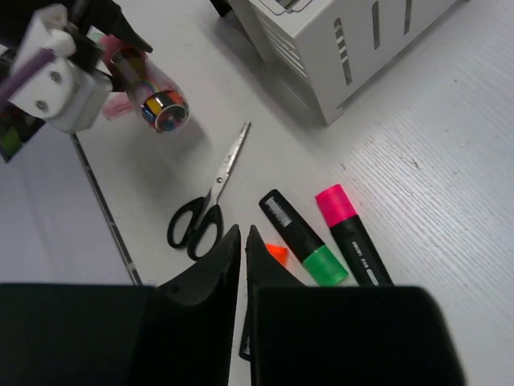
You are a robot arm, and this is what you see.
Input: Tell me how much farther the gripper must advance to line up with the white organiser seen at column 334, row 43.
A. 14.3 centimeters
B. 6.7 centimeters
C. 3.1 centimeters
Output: A. 14.3 centimeters
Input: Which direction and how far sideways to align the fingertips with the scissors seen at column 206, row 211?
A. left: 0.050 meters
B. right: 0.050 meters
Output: A. left: 0.050 meters
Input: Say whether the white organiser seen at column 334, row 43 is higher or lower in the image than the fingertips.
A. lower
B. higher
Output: B. higher
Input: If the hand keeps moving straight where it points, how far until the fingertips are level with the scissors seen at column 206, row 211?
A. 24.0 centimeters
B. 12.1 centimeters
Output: B. 12.1 centimeters
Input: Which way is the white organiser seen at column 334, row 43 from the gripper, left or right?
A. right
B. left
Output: A. right
